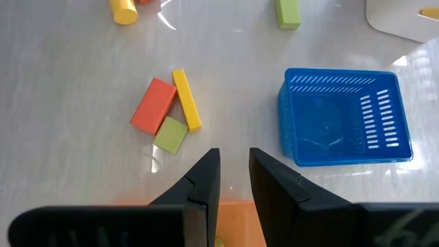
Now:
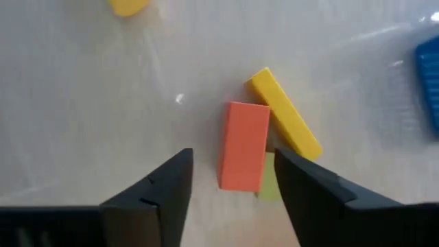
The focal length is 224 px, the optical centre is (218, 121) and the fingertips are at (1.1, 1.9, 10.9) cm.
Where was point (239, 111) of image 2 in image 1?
[157, 83]
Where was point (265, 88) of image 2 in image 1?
[177, 78]
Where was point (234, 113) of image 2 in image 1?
[154, 83]
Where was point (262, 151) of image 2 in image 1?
[162, 109]
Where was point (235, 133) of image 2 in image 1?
[150, 94]
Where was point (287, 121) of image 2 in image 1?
[184, 100]
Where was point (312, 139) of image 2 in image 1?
[196, 115]
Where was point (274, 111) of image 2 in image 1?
[178, 91]
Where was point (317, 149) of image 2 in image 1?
[198, 122]
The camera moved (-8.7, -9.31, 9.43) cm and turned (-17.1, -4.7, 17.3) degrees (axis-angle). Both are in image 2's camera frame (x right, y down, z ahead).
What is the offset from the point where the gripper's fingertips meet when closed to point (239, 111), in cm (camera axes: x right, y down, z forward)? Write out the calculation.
Match in image 1: (157, 83)
Lens distortion: small
Corrected for the turn = (157, 83) rotated by (17.1, 4.7, -17.3) degrees = (152, 30)
Shift in x = 152 - 239 = -87 px
Pixels from centre = 152 - 218 = -66 px
Depth = (focal length · move right - pixels from centre · move ahead) / shift = (224 · (-8.7) - (-66) · 9.43) / (-87) = (-1948.8 - (-622.38)) / (-87) = -1326.42 / (-87) = 15.2 cm
Right of the camera = (x - centre x) · depth / focal length = (239 - 218) · 15.2 / 224 = 1.4 cm
Down from the camera = (y - centre y) · depth / focal length = (111 - 121) · 15.2 / 224 = -0.7 cm
Offset = (right, down, depth) - fingertips = (1.4, -0.7, 15.2) - (1.1, 1.9, 10.9) = (0.3, -2.6, 4.3) cm
If I closed now, would that point be between the fingertips? no
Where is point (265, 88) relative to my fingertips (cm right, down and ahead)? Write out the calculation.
Match in image 1: (177, 78)
Lens distortion: small
Corrected for the turn = (177, 78) rotated by (17.1, 4.7, -17.3) degrees = (170, 18)
Shift in x = 170 - 265 = -95 px
Pixels from centre = 170 - 218 = -48 px
Depth = (focal length · move right - pixels from centre · move ahead) / shift = (224 · (-8.7) - (-48) · 9.43) / (-95) = (-1948.8 - (-452.64)) / (-95) = -1496.16 / (-95) = 15.7 cm
Right of the camera = (x - centre x) · depth / focal length = (265 - 218) · 15.7 / 224 = 3.3 cm
Down from the camera = (y - centre y) · depth / focal length = (88 - 121) · 15.7 / 224 = -2.3 cm
Offset = (right, down, depth) - fingertips = (3.3, -2.3, 15.7) - (1.1, 1.9, 10.9) = (2.2, -4.2, 4.8) cm
If I closed now, would that point be between the fingertips? no
